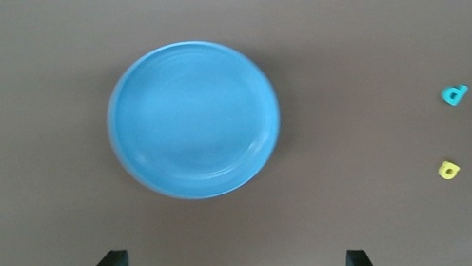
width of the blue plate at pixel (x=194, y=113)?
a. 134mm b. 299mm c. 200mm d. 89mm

c. 200mm

